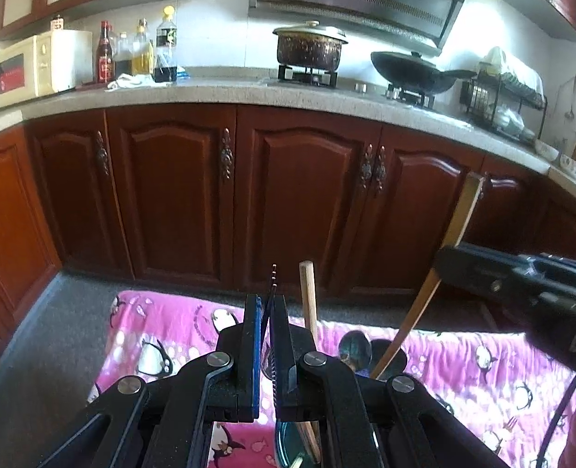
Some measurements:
Prompt: What depth would a depth sensor at the camera report for pixel (321,120)? No need to be exact. Tell me briefly.
Response: Looking through the camera, pixel (321,120) is about 71 cm away.

Prompt: What depth would a depth sensor at the camera report for pixel (41,380)? No need to be exact. Tell me briefly.
Response: Looking through the camera, pixel (41,380) is about 60 cm away.

Prompt: What depth would a depth sensor at the camera report for pixel (58,85)? No need to be exact. Tell me briefly.
Response: Looking through the camera, pixel (58,85) is about 74 cm away.

Prompt: What depth would a depth sensor at the camera report for pixel (159,175)? No need to be exact. Tell me briefly.
Response: Looking through the camera, pixel (159,175) is about 78 cm away.

